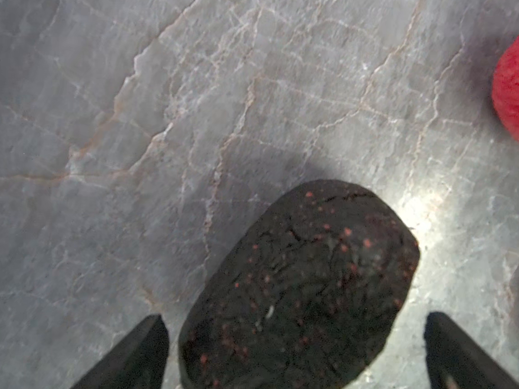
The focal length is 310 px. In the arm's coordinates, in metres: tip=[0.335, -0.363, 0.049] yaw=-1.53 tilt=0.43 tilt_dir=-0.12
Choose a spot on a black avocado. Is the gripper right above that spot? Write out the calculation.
Black avocado: pixel (291, 315)
Spot straight below the gripper: (285, 336)
Gap right in the picture ~ 0.001 m
Gap up in the picture ~ 0.013 m
Picture right, in the arm's axes = (cos(yaw), sin(yaw)) = (cos(-1.53), sin(-1.53)) = (0.041, -0.999)
Picture up, in the arm's axes = (-sin(yaw), cos(yaw)) = (0.999, 0.041)
Move = gap right * picture right + gap up * picture up = 0.001 * (0.041, -0.999) + 0.013 * (0.999, 0.041) = (0.013, 0.000) m
Goal = tip + move = (0.335, -0.363) + (0.013, 0.000) = (0.348, -0.363) m
Distance to move = sqrt(0.013**2 + 0.000**2) = 0.013 m
Lined up (within 0.02 m)? 0.013 < 0.02, so yes
